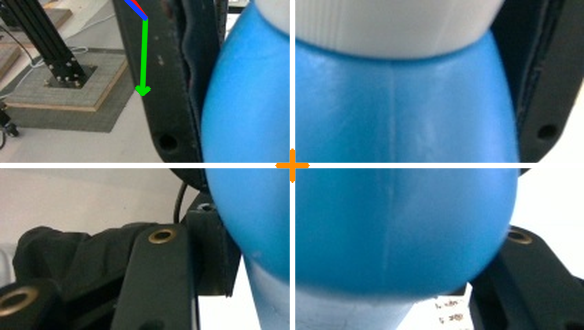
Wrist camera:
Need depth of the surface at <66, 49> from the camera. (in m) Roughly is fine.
about 1.3m
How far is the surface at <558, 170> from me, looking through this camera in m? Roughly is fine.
about 0.4m
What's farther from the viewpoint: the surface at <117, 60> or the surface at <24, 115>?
the surface at <117, 60>
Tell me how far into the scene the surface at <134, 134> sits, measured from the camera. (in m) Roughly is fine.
about 1.3m
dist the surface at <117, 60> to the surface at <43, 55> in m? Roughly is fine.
about 0.3m
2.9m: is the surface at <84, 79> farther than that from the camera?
nope
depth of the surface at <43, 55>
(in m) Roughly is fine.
about 1.3m
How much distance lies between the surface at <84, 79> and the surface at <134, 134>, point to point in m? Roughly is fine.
about 0.5m
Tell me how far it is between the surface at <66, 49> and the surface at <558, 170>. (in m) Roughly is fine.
about 1.7m
